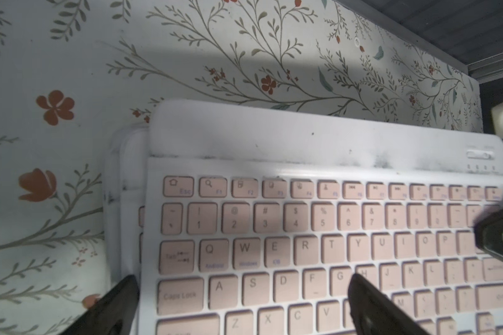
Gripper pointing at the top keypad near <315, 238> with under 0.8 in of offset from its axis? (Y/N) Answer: N
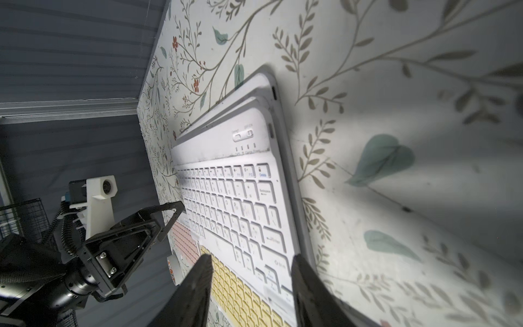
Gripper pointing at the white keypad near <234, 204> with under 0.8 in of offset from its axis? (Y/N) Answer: N
